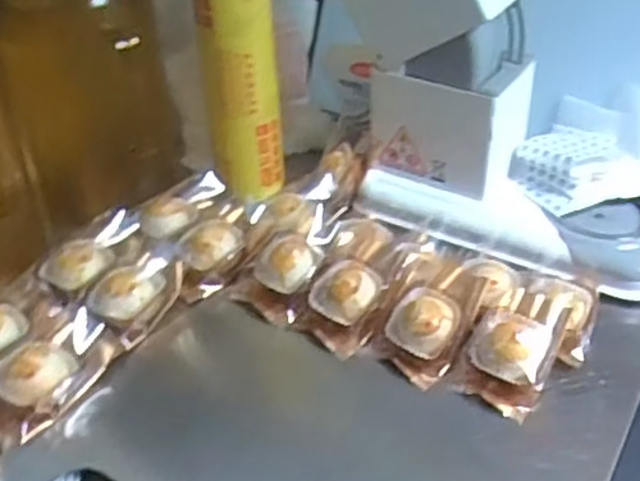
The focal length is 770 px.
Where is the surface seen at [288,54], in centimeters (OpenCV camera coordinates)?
(-4.8, -28.9, 120.4)

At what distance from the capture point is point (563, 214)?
2.963 ft

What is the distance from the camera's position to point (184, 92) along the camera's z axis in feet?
3.513

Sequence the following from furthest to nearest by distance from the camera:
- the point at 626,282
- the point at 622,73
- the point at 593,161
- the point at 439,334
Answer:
1. the point at 622,73
2. the point at 593,161
3. the point at 626,282
4. the point at 439,334

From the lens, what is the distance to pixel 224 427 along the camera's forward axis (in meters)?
1.165

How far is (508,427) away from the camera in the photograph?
0.712 m

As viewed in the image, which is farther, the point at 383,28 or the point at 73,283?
the point at 383,28

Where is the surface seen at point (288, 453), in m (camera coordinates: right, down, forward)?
(-0.046, 0.319, 1.178)

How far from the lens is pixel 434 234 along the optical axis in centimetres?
94.6

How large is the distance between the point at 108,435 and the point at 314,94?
1.929 ft

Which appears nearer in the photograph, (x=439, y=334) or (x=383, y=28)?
(x=439, y=334)

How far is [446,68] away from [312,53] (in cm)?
29.3

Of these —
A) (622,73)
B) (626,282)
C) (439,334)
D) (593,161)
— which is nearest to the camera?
(439,334)

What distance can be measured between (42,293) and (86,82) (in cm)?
25.4

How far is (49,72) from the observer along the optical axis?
901 mm

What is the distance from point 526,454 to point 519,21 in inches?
19.95

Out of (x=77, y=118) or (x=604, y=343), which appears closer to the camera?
(x=604, y=343)

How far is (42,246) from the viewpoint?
991 millimetres

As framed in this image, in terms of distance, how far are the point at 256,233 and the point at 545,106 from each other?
440 mm

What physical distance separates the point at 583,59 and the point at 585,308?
427mm

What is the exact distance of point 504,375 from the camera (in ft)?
2.385

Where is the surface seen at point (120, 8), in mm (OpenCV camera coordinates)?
(-228, -268, 915)

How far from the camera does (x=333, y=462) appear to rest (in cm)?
119.0
